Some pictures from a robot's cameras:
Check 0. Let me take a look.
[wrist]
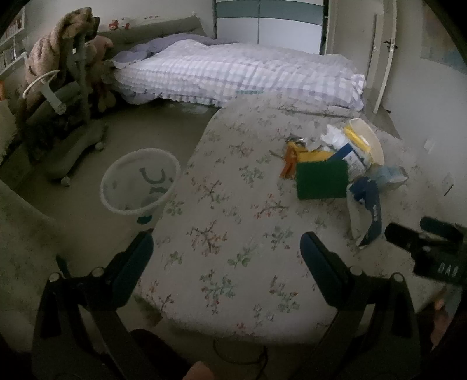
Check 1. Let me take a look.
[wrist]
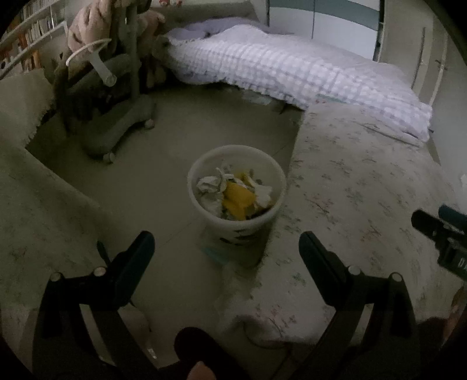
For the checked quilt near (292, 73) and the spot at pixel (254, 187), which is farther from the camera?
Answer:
The checked quilt near (292, 73)
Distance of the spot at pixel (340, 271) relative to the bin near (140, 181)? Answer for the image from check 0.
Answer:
47.1cm
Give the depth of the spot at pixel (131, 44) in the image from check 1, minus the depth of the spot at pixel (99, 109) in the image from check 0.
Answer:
-46.3cm
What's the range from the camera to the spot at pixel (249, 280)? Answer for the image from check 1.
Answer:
26.9cm
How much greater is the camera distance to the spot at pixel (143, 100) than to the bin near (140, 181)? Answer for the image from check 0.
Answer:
56.8cm
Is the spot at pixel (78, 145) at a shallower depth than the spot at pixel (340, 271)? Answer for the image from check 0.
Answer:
No
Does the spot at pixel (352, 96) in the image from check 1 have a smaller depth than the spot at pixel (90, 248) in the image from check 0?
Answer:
Yes
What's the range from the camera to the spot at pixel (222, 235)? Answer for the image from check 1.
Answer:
35.1cm
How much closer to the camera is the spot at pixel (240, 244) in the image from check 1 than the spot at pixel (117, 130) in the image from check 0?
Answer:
66.8cm
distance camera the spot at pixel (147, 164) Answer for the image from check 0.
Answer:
41.8cm
